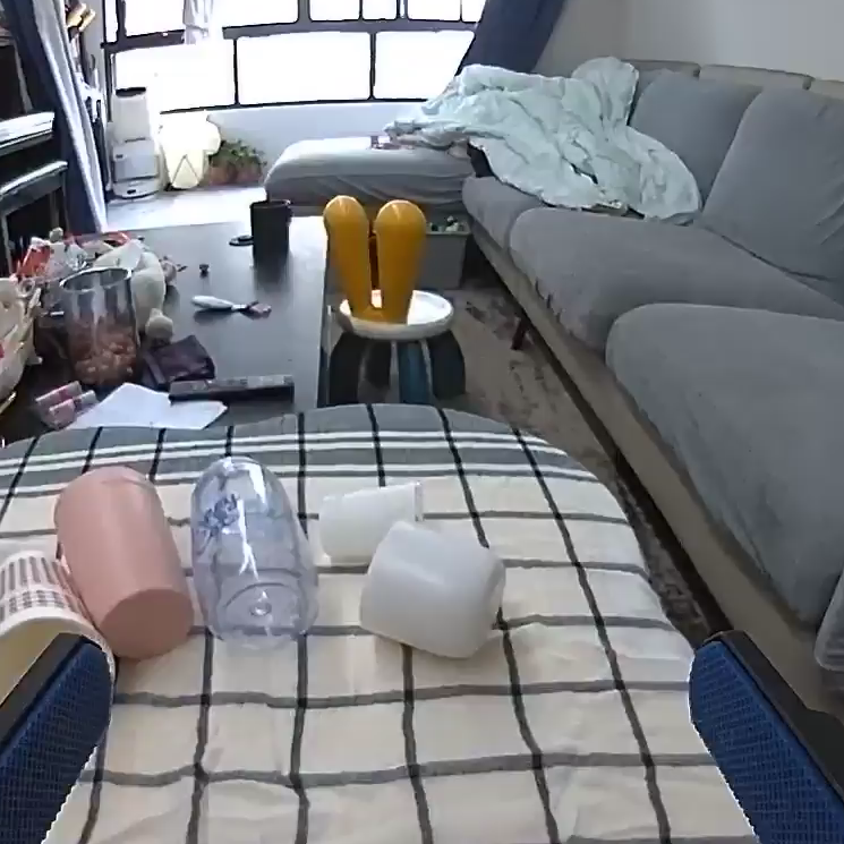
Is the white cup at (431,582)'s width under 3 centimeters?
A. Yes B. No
B.
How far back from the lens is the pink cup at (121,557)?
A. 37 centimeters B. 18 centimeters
A.
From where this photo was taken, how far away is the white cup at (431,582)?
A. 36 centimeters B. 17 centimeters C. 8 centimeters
A.
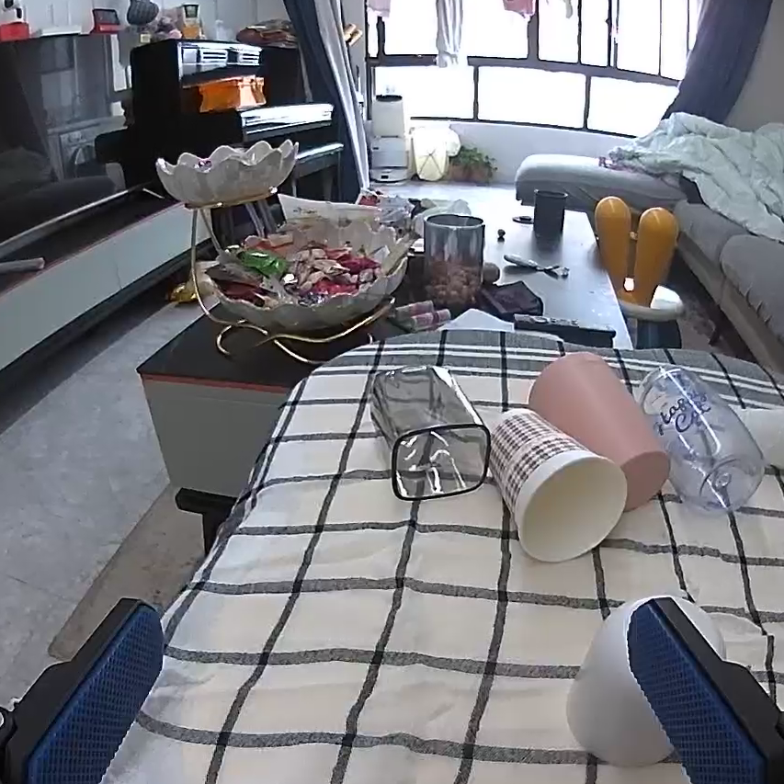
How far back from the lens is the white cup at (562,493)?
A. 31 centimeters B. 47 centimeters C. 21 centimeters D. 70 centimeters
A.
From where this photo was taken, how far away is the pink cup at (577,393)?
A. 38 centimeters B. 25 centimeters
A.
